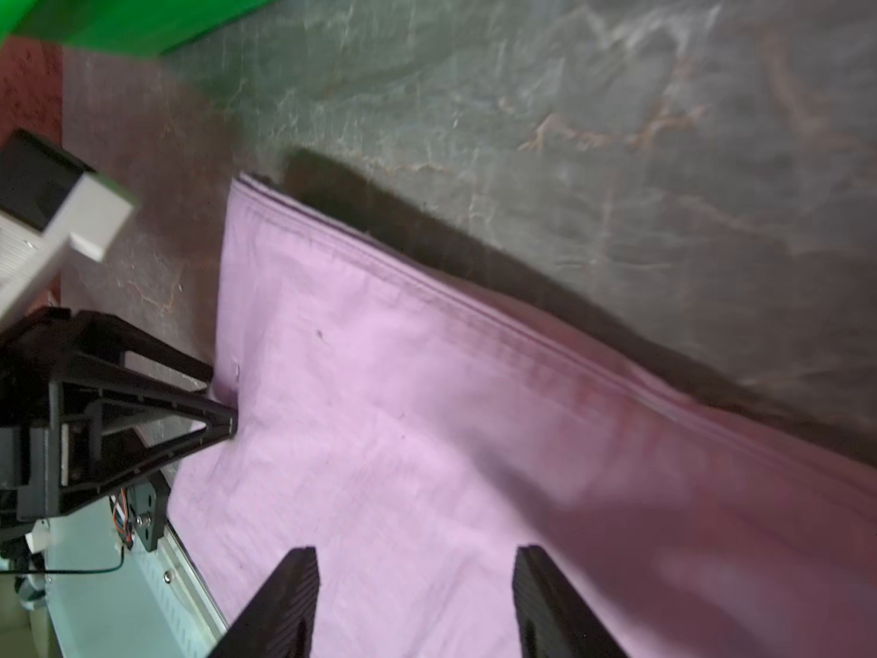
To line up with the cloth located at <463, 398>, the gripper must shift right.
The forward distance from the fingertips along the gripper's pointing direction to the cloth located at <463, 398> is 2 inches.
